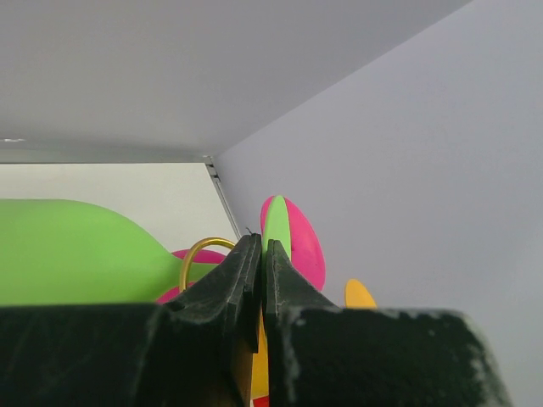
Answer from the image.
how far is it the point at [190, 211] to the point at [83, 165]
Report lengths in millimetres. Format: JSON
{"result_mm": 220}
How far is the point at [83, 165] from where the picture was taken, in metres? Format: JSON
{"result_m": 0.514}
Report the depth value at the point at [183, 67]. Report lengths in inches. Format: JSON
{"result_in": 17.4}
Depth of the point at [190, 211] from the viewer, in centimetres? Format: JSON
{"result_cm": 67.7}
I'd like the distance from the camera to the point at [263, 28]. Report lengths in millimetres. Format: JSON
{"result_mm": 427}
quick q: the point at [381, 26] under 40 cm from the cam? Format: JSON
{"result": false}
